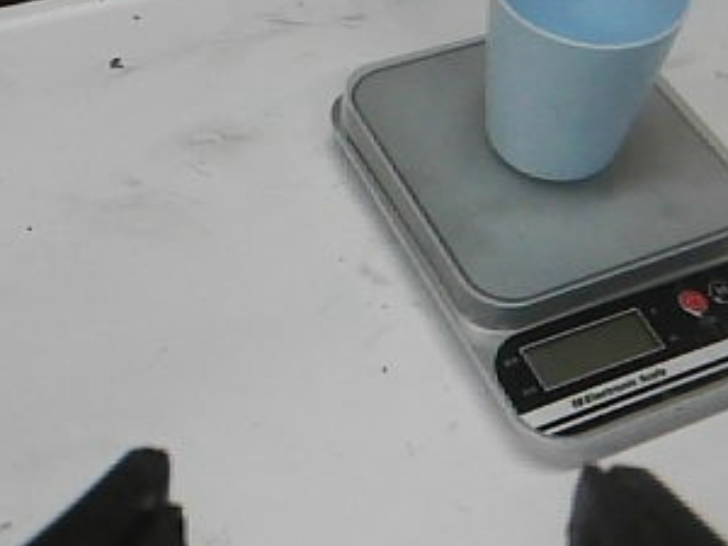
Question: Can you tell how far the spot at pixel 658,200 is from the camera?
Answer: From the lens, the spot at pixel 658,200 is about 48.6cm away.

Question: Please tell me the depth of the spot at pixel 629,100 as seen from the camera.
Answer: The camera sees the spot at pixel 629,100 at a depth of 44.7cm.

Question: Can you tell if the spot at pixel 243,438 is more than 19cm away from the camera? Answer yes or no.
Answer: yes

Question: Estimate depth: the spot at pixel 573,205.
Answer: From the viewpoint of this photo, the spot at pixel 573,205 is 48.1cm away.

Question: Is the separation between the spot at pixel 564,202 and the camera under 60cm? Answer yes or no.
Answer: yes

